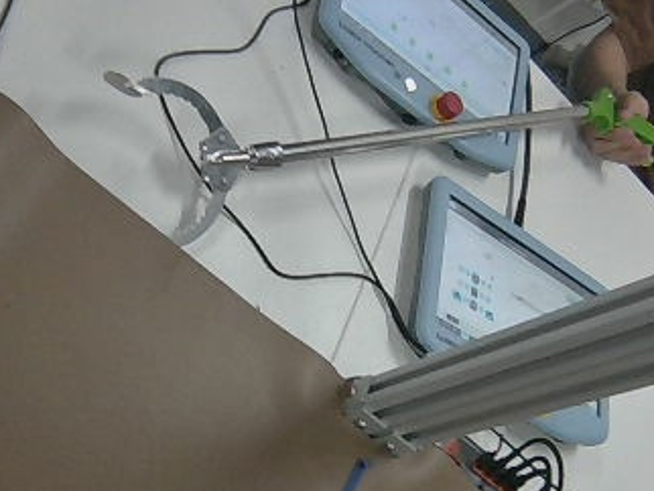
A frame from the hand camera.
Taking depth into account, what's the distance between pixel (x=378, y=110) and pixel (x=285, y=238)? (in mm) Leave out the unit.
230
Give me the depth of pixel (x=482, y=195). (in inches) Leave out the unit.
43.5
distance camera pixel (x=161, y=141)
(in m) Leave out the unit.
0.826
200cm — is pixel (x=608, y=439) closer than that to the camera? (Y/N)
Y
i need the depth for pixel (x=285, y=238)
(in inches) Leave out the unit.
34.6
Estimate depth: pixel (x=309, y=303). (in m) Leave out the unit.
0.870
